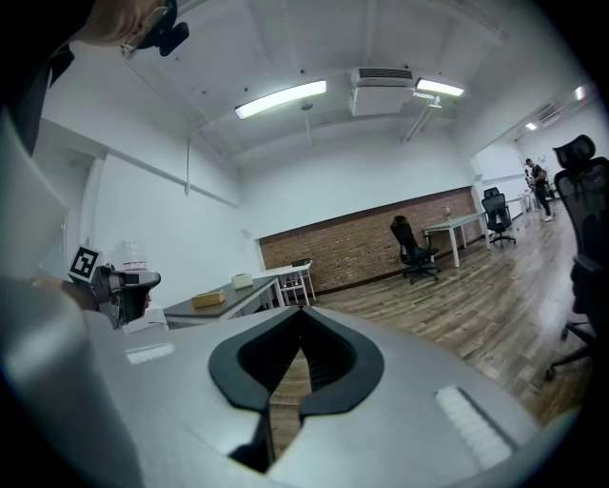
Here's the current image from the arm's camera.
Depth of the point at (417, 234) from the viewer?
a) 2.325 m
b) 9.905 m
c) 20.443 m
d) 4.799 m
a
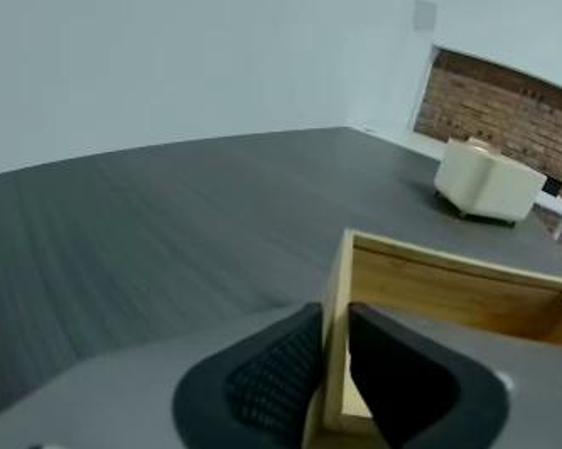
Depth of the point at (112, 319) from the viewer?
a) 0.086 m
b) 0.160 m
b
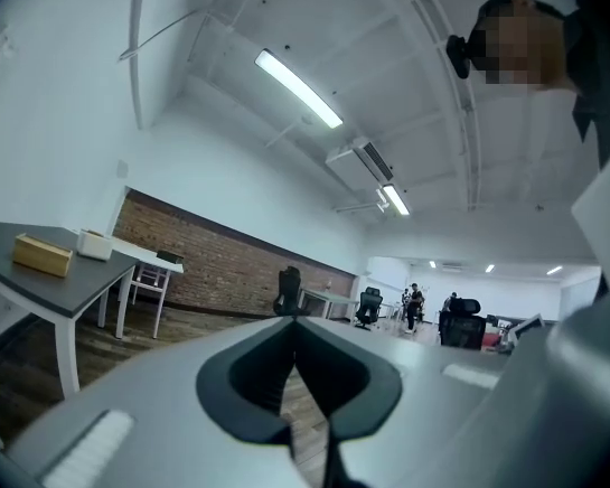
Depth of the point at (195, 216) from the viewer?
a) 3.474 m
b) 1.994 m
b
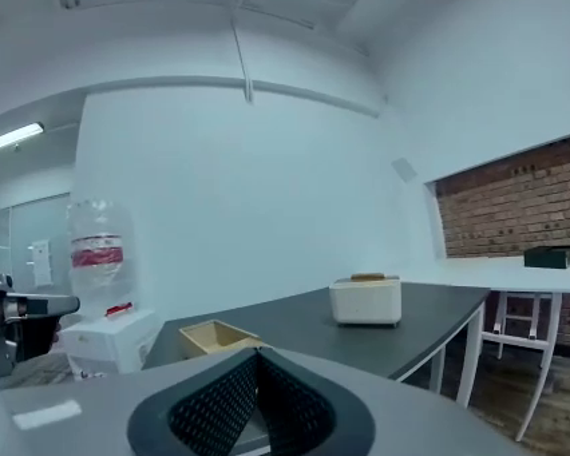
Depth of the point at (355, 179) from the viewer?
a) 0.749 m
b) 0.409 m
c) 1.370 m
c
